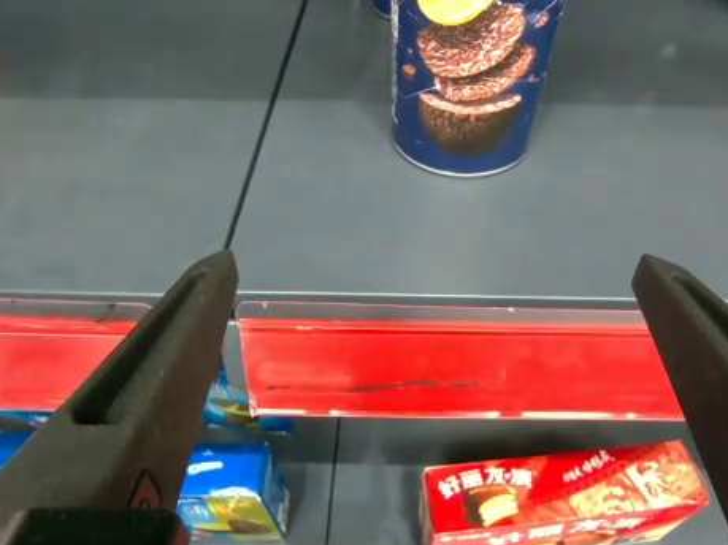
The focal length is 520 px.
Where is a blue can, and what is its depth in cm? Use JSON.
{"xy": [473, 45], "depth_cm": 19.0}
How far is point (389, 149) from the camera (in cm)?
24.5
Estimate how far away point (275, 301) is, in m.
0.192
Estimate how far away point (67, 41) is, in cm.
30.8
